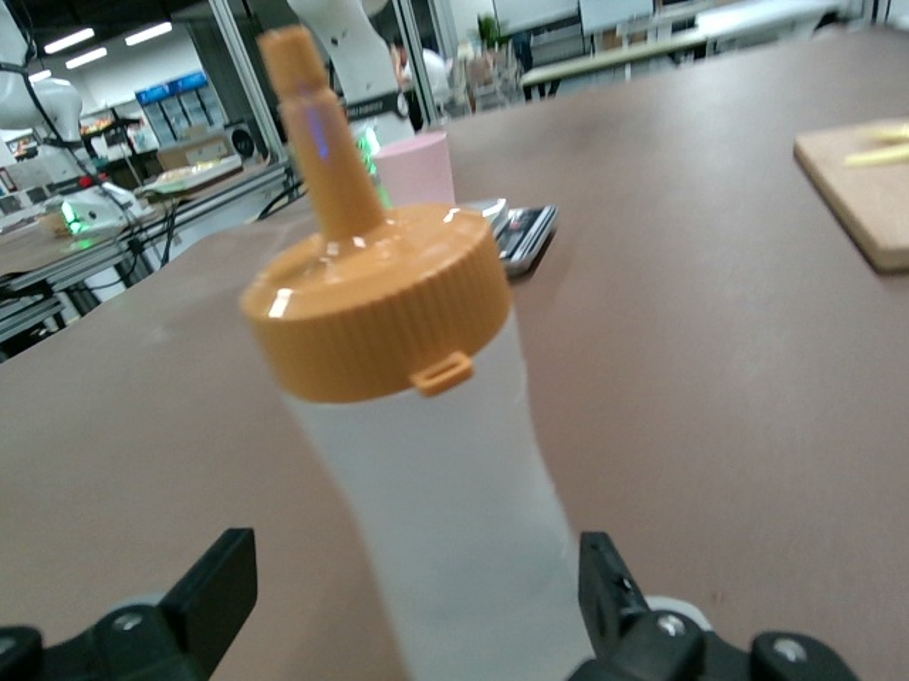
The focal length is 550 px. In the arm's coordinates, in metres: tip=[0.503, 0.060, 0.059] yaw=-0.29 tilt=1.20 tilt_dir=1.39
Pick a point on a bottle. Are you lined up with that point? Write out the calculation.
Bottle: pixel (428, 470)
Going straight down, the gripper lands at: (421, 542)
Gap right in the picture ≈ 0.016 m
Gap up in the picture ≈ -0.021 m (measured parallel to the ground, though from here the point appears above the landing spot)
Picture right, in the arm's axes = (cos(yaw), sin(yaw)) = (cos(-0.29), sin(-0.29)) = (0.958, -0.286)
Picture up, in the arm's axes = (-sin(yaw), cos(yaw)) = (0.286, 0.958)
Move = gap right × picture right + gap up × picture up = 0.016 × (0.958, -0.286) + (-0.021) × (0.286, 0.958) = (0.009, -0.025) m
Target = tip + move = (0.503, 0.060) + (0.009, -0.025) = (0.512, 0.035) m
Distance to move = √(0.009² + (-0.025)²) = 0.027 m
Lined up (within 0.02 m)? 0.027 ≥ 0.02, so no
